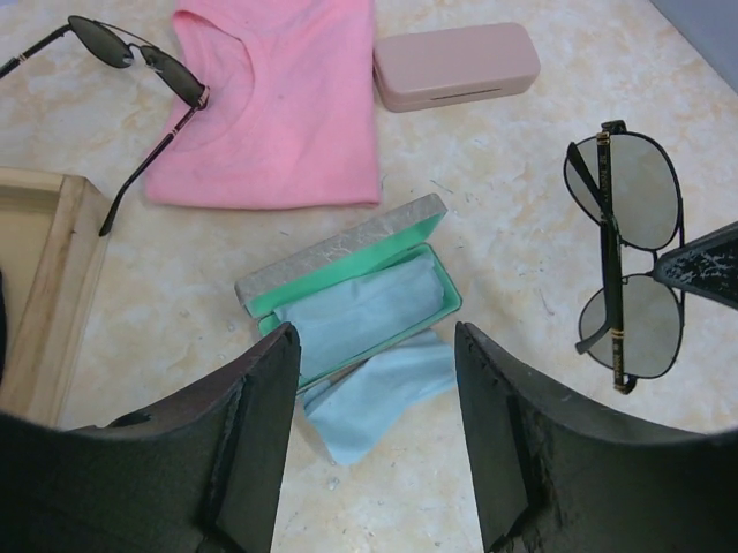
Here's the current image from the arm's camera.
so is the pink cloth at pixel (x=283, y=138) left of the tool tip or what
(yes/no)

Yes.

if the hand moves 20 cm straight ahead, does it still fall short of the pink cloth at pixel (x=283, y=138)
(yes/no)

Yes.

The light-blue cloth at pixel (x=362, y=311), left of the hand or right of it?

left

Check the distance from my fingertips to the case lid at pixel (x=347, y=256). [cm]

16.6

Figure out whether the pink case at pixel (x=467, y=63) lies left or right of the hand.

right

how far is the light-blue cloth at pixel (x=362, y=311) in front of gripper along the direction its pointing
[cm]

13.7

